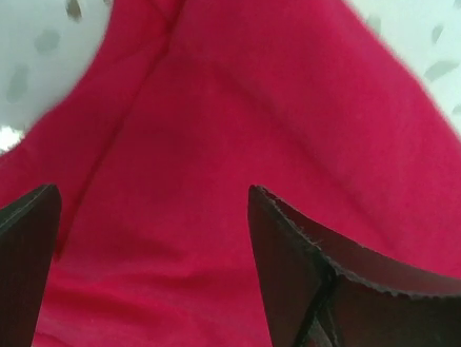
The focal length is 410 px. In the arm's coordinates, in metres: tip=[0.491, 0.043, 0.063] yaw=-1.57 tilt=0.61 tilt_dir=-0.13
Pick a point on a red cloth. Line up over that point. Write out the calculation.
Red cloth: at (235, 78)
Where the gripper would land: (147, 153)
Error right in the picture ~ 0.040 m
Error up in the picture ~ 0.035 m
Picture right, in the arm's axes = (cos(yaw), sin(yaw)) = (cos(-1.57), sin(-1.57)) = (0.001, -1.000)
Picture up, in the arm's axes = (-sin(yaw), cos(yaw)) = (1.000, 0.001)
Move = error right * picture right + error up * picture up = 0.040 * (0.001, -1.000) + 0.035 * (1.000, 0.001) = (0.035, -0.040) m
New position = tip + move = (0.491, 0.043) + (0.035, -0.040) = (0.526, 0.003) m
Distance to move = sqrt(0.035**2 + (-0.040)**2) = 0.053 m
Lined up before the move (within 0.02 m)? 0.053 >= 0.02, so no
